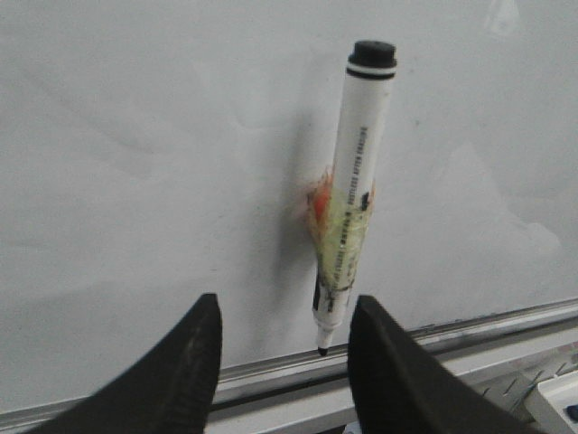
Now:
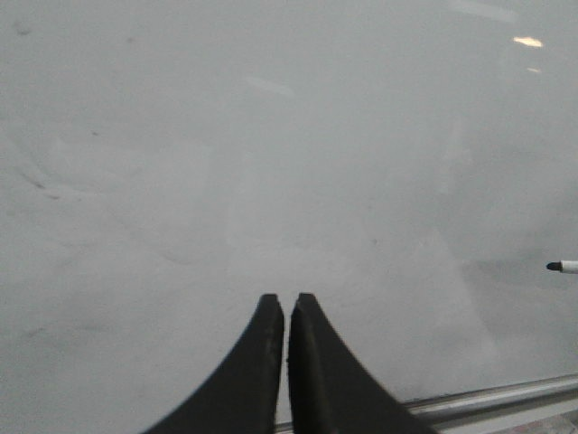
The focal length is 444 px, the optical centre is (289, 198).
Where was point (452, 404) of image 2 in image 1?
[499, 324]
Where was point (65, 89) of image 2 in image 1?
out of view
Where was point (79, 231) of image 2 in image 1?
out of view
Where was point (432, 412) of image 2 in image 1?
[476, 334]
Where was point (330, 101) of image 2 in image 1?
out of view
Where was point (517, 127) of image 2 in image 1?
out of view
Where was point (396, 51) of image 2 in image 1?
out of view
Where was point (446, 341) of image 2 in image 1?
[498, 253]
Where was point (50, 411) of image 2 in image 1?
out of view
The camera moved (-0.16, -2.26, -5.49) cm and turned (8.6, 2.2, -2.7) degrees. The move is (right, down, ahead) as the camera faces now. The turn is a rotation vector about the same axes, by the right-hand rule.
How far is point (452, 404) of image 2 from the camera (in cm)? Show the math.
Match in image 1: (499, 324)
Lens distortion: small
With the camera's turn undone = (499, 324) rotated by (-8.6, -2.2, 2.7) degrees = (482, 407)
Parallax in x = 482 - 452 = 30 px
Pixels from centre = 482 - 289 = 193 px
Depth = (focal length * move right - pixels from centre * move ahead) / parallax = (444 * (-0.16) - 193 * (-5.49)) / 30 = (-71.04 - (-1059.57)) / 30 = 988.53 / 30 = 33.0 cm
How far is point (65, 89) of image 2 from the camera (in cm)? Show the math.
Match in image 1: out of view, so can't triangulate
Depth by eye: about 14.1 cm
